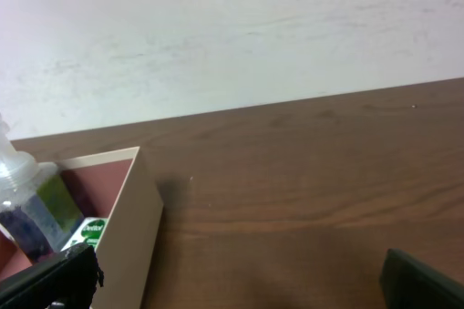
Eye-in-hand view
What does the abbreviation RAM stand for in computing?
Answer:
Random access memory.
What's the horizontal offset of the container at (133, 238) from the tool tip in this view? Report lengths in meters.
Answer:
0.101 metres to the left.
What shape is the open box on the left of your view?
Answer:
Rectangular, with straight sides.
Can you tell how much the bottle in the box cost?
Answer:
No, I can't tell its price from the image.
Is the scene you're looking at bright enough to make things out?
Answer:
Yes, it's lit well enough to see things clearly.
